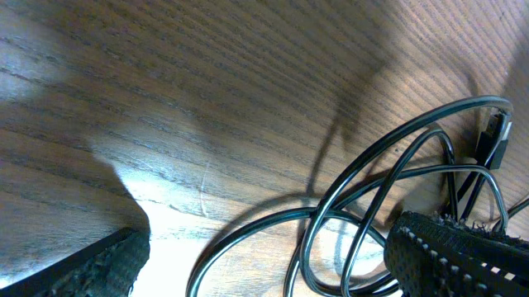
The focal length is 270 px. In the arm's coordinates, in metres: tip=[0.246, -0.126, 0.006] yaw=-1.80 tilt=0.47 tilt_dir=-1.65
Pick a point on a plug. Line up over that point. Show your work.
Plug: pixel (485, 145)
Going straight down, the gripper lands at: (242, 212)
Error right in the image ≈ 0.156 m
Error up in the image ≈ 0.009 m
Image right, in the arm's axes = (cos(yaw), sin(yaw)) = (cos(-1.80), sin(-1.80)) = (-0.227, -0.974)
Image up, in the arm's axes = (-sin(yaw), cos(yaw)) = (0.974, -0.227)
Move = error right × image right + error up × image up = 0.156 × (-0.227, -0.974) + 0.009 × (0.974, -0.227) = (-0.027, -0.154) m
Target = tip + move = (0.246, -0.126) + (-0.027, -0.154) = (0.219, -0.280) m
Length of the move = √((-0.027)² + (-0.154)²) = 0.156 m
Lined up to begin with (within 0.02 m)? 0.156 ≥ 0.02, so no
